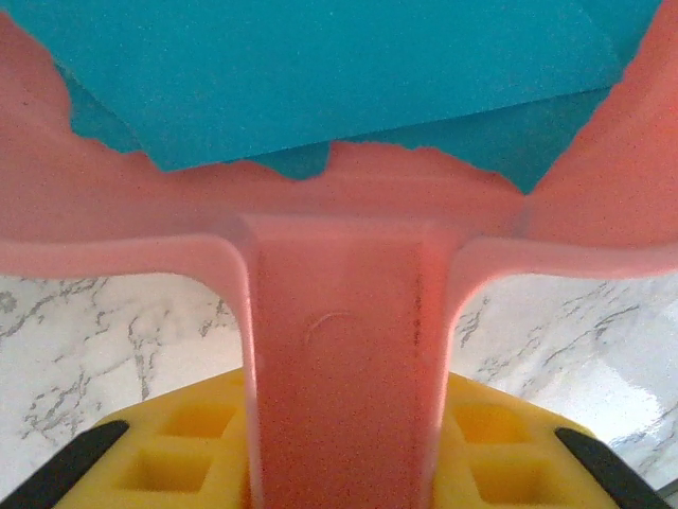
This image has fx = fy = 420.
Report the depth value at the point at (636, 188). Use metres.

0.062

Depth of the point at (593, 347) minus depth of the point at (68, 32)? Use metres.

0.060

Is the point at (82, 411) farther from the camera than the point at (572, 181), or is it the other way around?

point at (82, 411)

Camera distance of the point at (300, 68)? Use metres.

0.066

